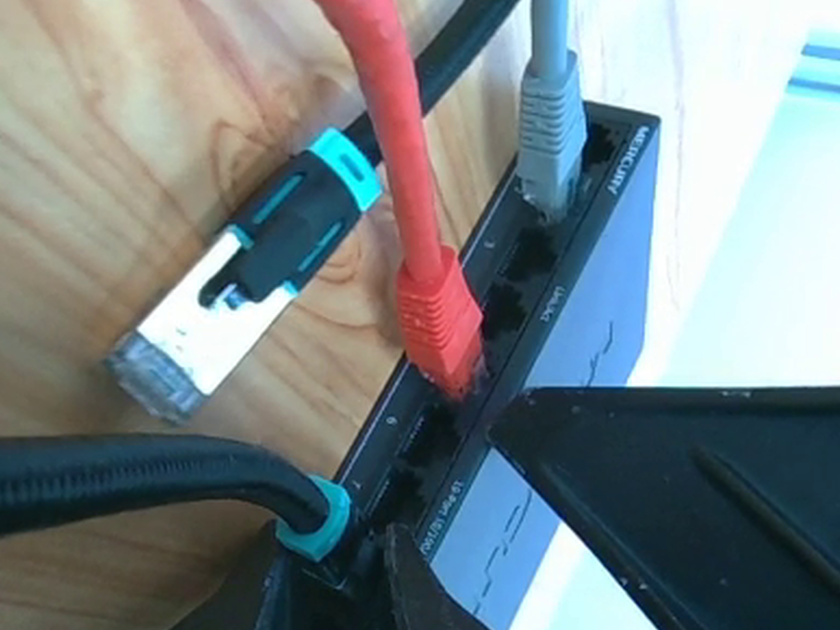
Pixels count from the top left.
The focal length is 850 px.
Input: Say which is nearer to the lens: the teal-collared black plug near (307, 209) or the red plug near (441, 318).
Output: The teal-collared black plug
